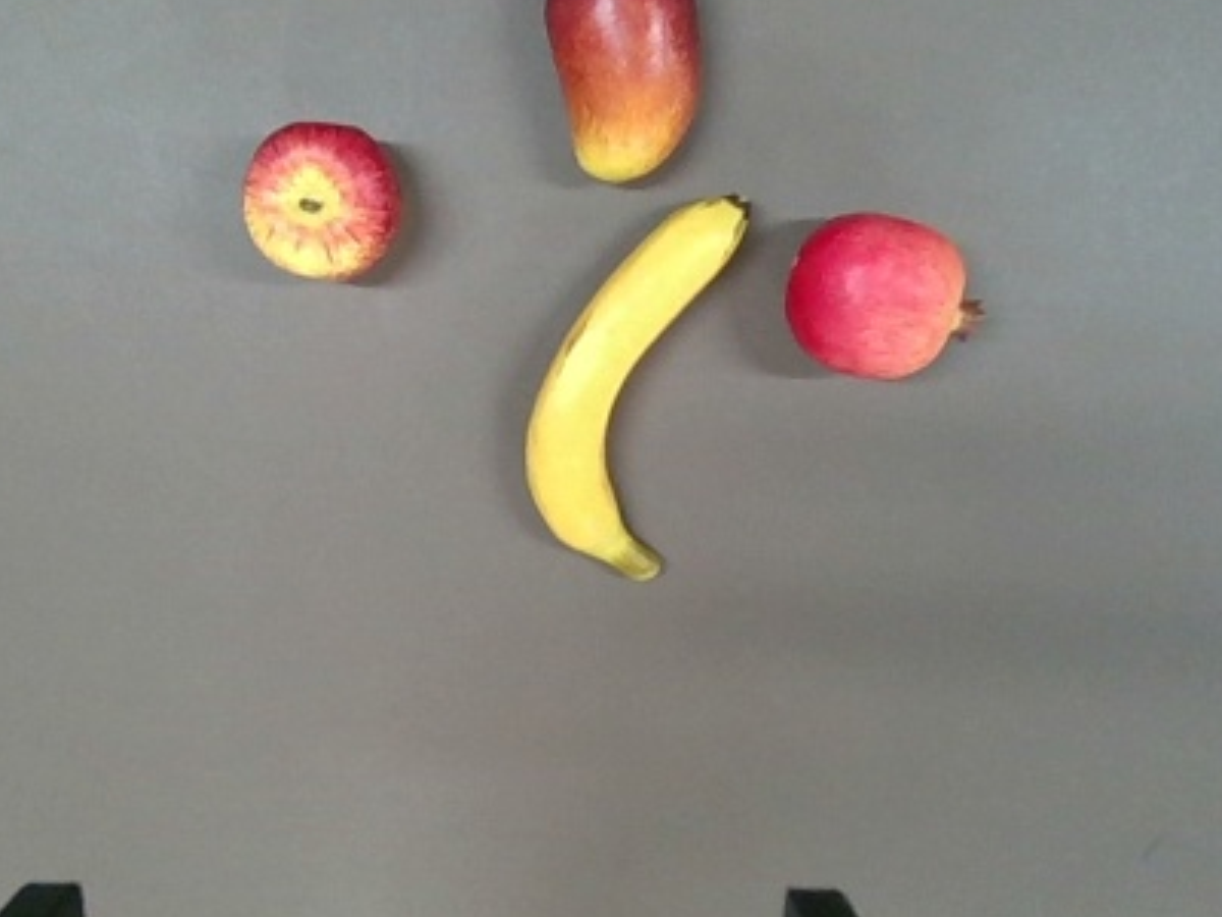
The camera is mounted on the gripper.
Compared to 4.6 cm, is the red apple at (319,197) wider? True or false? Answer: true
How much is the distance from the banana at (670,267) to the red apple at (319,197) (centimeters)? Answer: 16.2 cm
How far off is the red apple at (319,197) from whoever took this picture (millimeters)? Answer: 523 mm
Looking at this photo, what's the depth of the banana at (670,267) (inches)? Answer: 21.5 in
